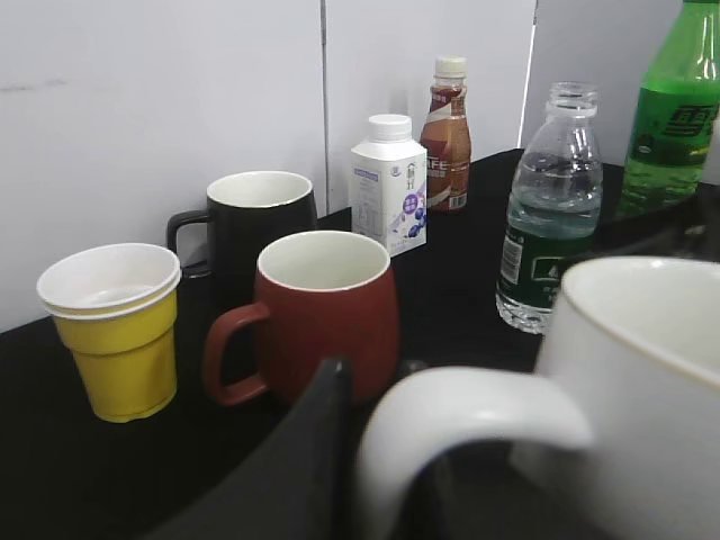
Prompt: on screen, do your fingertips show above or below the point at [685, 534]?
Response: The fingertips appear above the point at [685, 534] in the picture.

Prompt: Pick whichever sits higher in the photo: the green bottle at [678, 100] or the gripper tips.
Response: The green bottle at [678, 100] is higher in the photo.

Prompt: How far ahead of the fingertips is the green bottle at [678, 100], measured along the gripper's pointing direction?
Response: 14.2in more.

